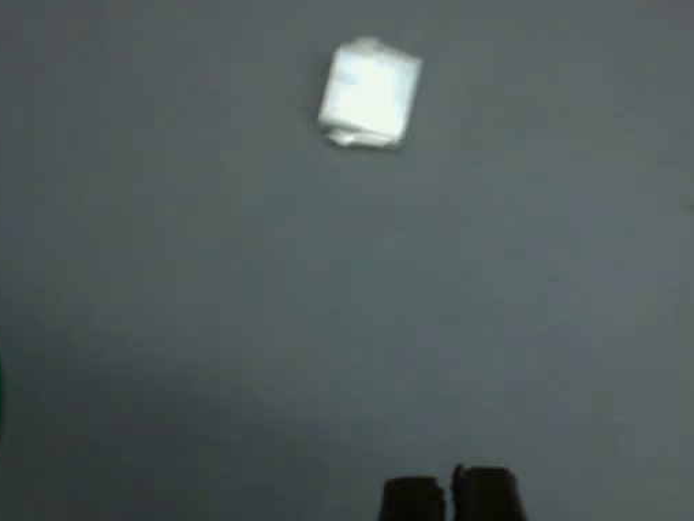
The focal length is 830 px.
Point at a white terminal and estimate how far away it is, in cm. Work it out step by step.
Location: (370, 97)
Opposite edges: (325, 83), (411, 105)
Apparent span = √((411 - 325)² + (105 - 83)²) = 89 px
True span ≈ 2.6 cm
Depth = focal length · true span / apparent span = 830 · 2.6 / 89 = 24.2 cm
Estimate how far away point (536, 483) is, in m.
0.241
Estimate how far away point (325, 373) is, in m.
0.241
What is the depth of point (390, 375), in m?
0.242
